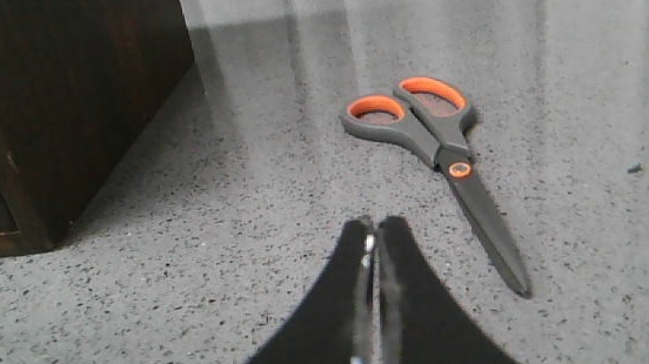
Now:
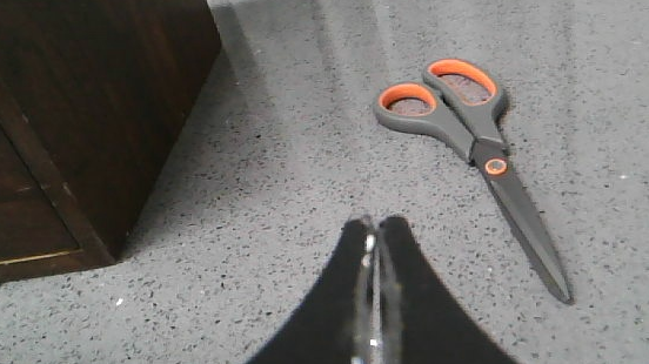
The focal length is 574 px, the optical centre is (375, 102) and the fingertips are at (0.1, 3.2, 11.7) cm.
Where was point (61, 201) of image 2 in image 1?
[3, 173]
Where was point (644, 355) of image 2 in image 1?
[602, 347]
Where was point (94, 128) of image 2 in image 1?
[49, 105]
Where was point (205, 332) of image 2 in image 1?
[140, 317]
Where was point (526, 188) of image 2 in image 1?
[489, 192]
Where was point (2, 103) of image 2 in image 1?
out of view
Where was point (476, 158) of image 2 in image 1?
[440, 162]
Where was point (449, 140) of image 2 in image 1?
[415, 146]
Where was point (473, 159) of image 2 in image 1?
[437, 163]
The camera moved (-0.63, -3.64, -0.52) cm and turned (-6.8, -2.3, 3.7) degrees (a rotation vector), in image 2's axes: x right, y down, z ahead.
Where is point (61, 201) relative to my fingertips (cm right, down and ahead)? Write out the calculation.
Same point in image 1: (3, 173)
Lens distortion: small
Corrected for the turn = (3, 173) rotated by (6.8, 2.3, -3.7) degrees = (41, 126)
Disparity in y = 126 − 201 = -75 px
Pixels from centre = 126 − 102 = 24 px
Depth = (focal length × move down − pixels from centre × move ahead) ÷ disparity = (574 × (-3.64) − 24 × (-0.52)) ÷ (-75) = (-2089.36 − (-12.48)) ÷ (-75) = -2076.88 ÷ (-75) = 27.7 cm
Right of the camera ≈ -14.9 cm
Down from the camera ≈ 4.7 cm
Offset = (right, down, depth) − fingertips = (-14.9, 4.7, 27.7) − (0.1, 3.2, 11.7) = (-15.0, 1.5, 16.0) cm
Between the fingers? no
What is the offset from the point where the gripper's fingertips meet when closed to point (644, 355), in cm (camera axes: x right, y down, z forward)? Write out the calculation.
Same point in image 1: (602, 347)
Lens distortion: small
Corrected for the turn = (602, 347) rotated by (6.8, 2.3, -3.7) degrees = (632, 258)
Disparity in y = 258 − 355 = -97 px
Pixels from centre = 258 − 102 = 156 px
Depth = (focal length × move down − pixels from centre × move ahead) ÷ disparity = (574 × (-3.64) − 156 × (-0.52)) ÷ (-97) = (-2089.36 − (-81.12)) ÷ (-97) = -2008.24 ÷ (-97) = 20.7 cm
Right of the camera ≈ 9.6 cm
Down from the camera ≈ 9.0 cm
Offset = (right, down, depth) − fingertips = (9.6, 9.0, 20.7) − (0.1, 3.2, 11.7) = (9.5, 5.8, 9.0) cm
Between the fingers? no
